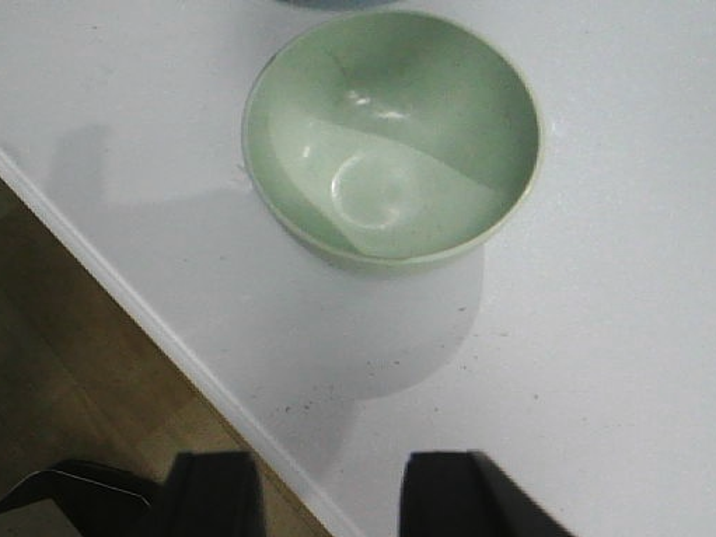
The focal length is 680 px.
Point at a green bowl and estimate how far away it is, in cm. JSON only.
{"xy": [391, 126], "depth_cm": 35.7}
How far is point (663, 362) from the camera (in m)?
0.32
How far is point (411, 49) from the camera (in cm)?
34.0
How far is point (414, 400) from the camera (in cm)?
32.0
